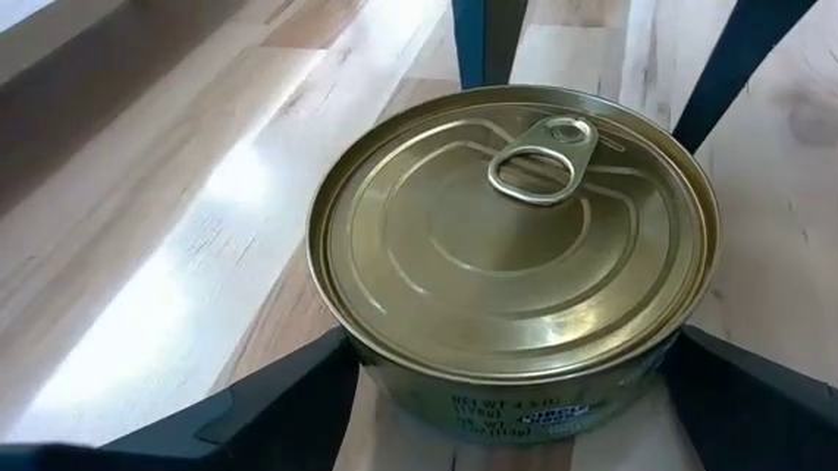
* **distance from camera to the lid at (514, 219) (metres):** 0.096
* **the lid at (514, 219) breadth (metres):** 0.080
